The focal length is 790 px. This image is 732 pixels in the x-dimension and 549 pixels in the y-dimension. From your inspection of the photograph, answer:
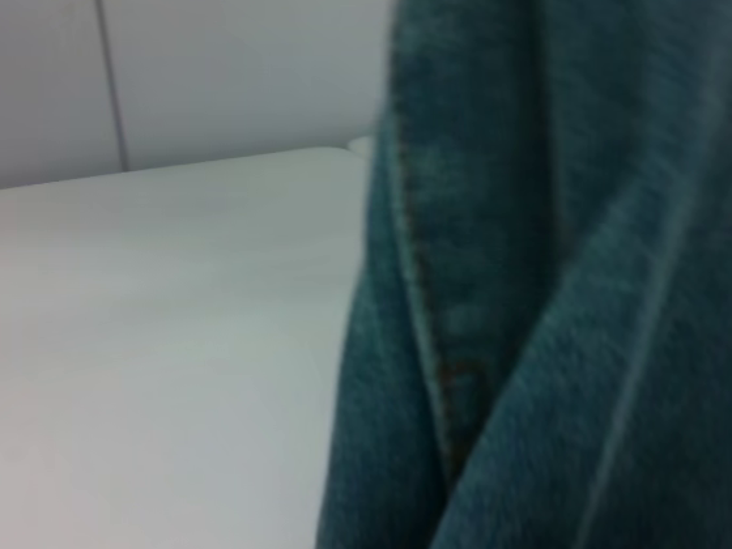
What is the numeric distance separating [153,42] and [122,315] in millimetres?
298

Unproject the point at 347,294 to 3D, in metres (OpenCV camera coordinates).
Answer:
(-0.011, 0.012, 0.469)

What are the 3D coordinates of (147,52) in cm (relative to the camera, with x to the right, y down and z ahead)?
(-17.7, -17.9, 65.3)

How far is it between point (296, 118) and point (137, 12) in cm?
16.4

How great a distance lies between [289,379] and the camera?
383mm

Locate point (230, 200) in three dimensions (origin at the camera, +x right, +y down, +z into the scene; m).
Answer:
(-0.105, -0.057, 0.618)

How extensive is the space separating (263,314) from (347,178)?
0.825ft

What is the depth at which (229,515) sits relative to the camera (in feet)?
0.976

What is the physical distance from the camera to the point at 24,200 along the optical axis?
61.5 centimetres

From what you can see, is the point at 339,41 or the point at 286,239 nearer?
the point at 286,239

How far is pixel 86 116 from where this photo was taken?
0.652 m

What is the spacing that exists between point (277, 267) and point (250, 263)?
0.019m

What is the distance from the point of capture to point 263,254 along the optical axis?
524 mm

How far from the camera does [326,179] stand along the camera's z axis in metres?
0.667

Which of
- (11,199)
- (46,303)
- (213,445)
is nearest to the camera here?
(213,445)

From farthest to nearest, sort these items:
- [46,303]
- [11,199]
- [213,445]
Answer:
[11,199] → [46,303] → [213,445]

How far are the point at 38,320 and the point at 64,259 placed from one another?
0.085 meters

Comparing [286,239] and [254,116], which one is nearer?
[286,239]

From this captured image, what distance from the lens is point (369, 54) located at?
0.745 meters

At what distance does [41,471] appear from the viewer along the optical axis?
322 mm

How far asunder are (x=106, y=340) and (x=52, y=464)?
0.102m

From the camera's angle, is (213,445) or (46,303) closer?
(213,445)

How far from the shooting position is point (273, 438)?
13.39 inches
